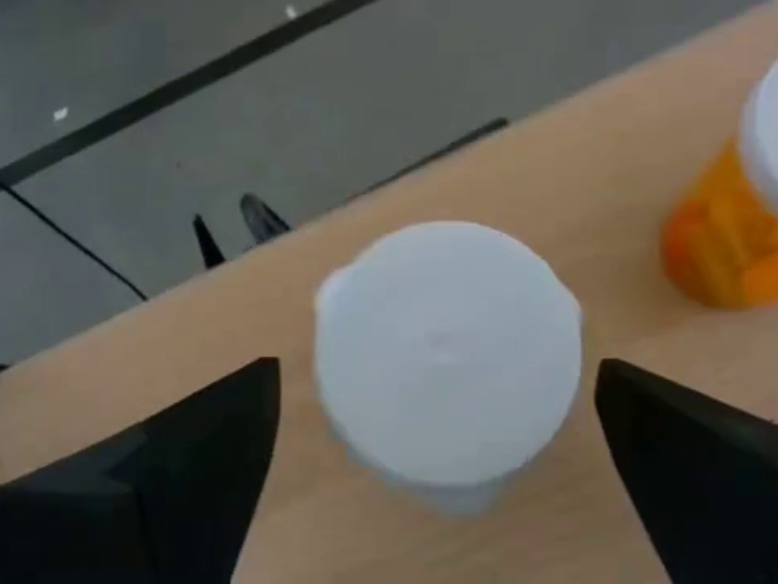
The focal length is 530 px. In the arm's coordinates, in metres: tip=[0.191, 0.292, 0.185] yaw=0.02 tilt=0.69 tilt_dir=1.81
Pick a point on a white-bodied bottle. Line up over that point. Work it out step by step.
White-bodied bottle: at (446, 357)
Going straight down, the gripper lands at: (451, 388)
Gap right in the image ≈ 0.002 m
Gap up in the image ≈ 0.000 m
Image right, in the arm's axes = (cos(yaw), sin(yaw)) = (cos(0.02), sin(0.02)) = (1.000, 0.020)
Image up, in the arm's axes = (-sin(yaw), cos(yaw)) = (-0.020, 1.000)
Move = gap right · image right + gap up · image up = 0.002 · (1.000, 0.020) + 0.000 · (-0.020, 1.000) = (0.002, 0.000) m
New position = tip + move = (0.191, 0.292) + (0.002, 0.000) = (0.193, 0.292) m
Distance to move = √(0.002² + 0.000²) = 0.002 m
Lined up to begin with (within 0.02 m)? 0.002 < 0.02, so yes
